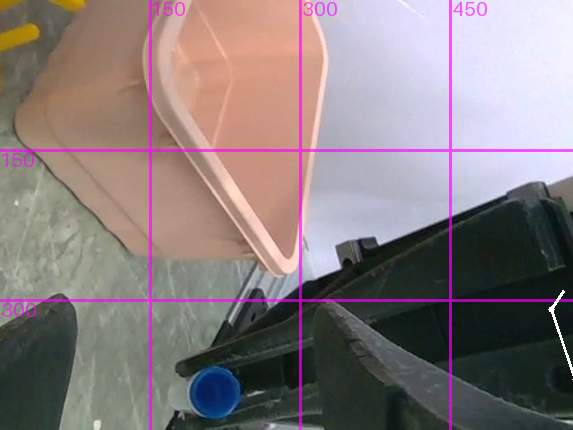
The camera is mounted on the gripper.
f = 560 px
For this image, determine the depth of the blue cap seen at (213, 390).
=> 6.3 inches.
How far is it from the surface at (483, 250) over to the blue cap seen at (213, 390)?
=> 3.5 inches.
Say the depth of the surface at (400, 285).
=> 7.1 inches.
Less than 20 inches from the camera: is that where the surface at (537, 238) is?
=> Yes.
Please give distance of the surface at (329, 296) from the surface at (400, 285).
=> 0.9 inches.
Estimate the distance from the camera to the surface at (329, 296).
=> 7.3 inches.
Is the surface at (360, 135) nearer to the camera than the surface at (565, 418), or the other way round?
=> The surface at (565, 418).
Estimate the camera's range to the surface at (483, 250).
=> 6.8 inches.
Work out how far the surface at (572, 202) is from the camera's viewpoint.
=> 7.2 inches.
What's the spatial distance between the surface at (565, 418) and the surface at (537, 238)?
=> 2.0 inches.
